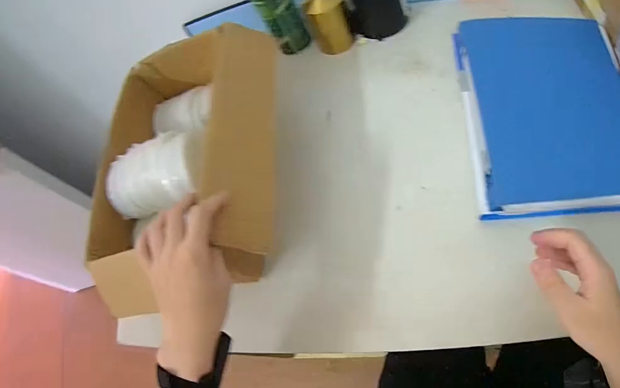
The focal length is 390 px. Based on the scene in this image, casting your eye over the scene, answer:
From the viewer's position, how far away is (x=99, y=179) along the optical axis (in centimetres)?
53.0

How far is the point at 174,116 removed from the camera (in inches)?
23.42

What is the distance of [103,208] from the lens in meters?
0.537

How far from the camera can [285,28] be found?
0.634m

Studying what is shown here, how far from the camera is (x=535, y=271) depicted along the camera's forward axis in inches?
11.93

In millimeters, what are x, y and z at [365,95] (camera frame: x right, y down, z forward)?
(82, -156, 589)

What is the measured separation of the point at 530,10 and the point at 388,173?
0.420 m

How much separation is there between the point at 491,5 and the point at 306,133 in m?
0.402

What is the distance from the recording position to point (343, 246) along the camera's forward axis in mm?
496

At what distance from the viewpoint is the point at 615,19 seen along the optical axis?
1.322ft

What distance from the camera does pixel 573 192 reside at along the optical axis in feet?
1.245

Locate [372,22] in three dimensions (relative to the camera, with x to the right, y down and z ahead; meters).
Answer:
(0.094, -0.299, 0.616)

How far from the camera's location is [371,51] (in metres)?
0.627

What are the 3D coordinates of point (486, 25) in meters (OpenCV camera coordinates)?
(0.249, -0.265, 0.502)

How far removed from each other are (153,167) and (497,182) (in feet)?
1.334
